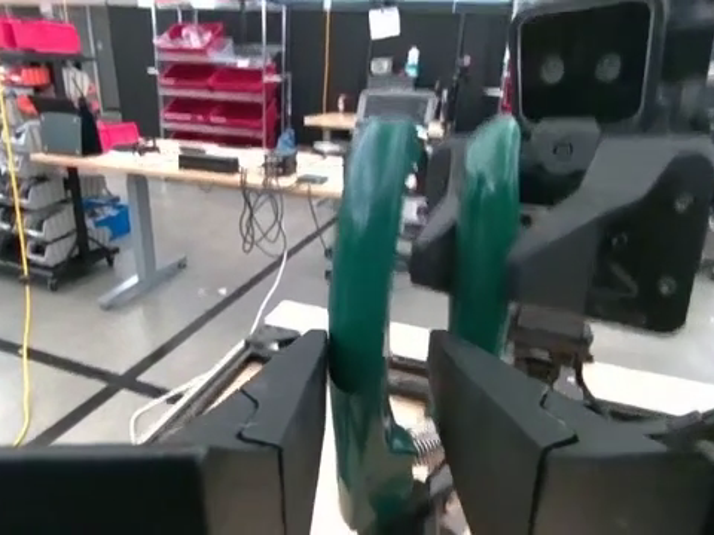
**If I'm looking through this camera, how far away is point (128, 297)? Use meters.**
2.56 metres

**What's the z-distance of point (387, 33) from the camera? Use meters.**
4.41 metres

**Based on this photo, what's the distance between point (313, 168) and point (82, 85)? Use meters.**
1.33 metres

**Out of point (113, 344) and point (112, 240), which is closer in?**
point (113, 344)

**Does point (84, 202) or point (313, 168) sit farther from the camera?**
point (84, 202)

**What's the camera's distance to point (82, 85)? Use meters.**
2.43 metres

